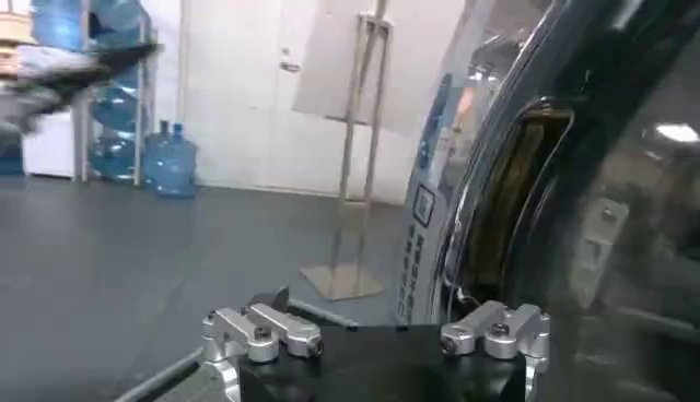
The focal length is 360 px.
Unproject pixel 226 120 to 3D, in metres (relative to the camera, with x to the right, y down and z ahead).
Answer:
(-1.049, -0.720, 2.977)

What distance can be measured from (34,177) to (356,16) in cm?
246.2

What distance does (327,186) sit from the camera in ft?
10.74

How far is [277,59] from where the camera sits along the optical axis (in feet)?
9.73

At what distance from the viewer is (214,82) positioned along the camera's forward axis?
2.88m

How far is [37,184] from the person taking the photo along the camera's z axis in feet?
7.36

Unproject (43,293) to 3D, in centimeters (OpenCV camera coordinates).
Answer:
(-95.1, 26.0, 109.5)

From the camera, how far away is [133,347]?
921mm

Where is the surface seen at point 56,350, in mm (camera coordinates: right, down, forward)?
(-723, 344, 869)

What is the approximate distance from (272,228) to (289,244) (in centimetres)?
26.4

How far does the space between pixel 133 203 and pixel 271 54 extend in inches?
63.03

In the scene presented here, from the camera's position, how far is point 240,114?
2992 mm

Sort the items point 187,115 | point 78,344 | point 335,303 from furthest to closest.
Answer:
point 187,115 > point 335,303 > point 78,344

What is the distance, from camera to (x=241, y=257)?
5.316 ft

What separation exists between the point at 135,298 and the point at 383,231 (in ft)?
4.98

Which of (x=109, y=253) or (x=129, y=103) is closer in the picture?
(x=109, y=253)

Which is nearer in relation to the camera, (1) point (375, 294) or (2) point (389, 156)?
(1) point (375, 294)

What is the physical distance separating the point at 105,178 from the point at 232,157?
924 millimetres

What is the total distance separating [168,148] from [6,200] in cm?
86.6

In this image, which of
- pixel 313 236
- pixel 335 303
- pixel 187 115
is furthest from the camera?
pixel 187 115

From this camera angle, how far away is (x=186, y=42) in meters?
2.77

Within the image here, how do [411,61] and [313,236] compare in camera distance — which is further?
[313,236]

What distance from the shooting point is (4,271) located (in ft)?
3.87
